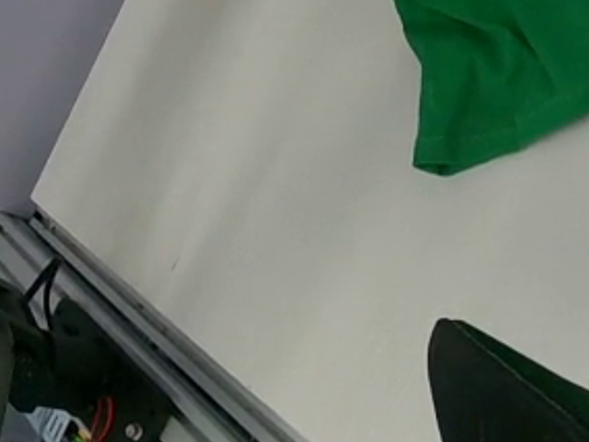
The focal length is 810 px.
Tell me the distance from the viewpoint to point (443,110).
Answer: About 517 mm from the camera.
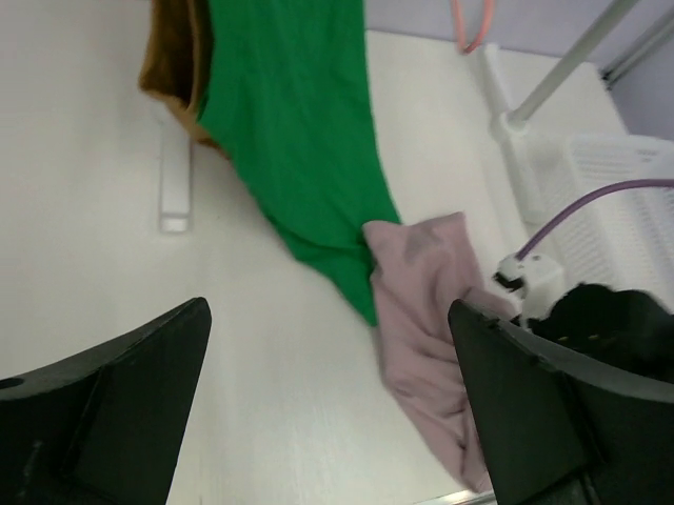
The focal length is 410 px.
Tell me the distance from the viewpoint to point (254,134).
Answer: About 358 mm from the camera.
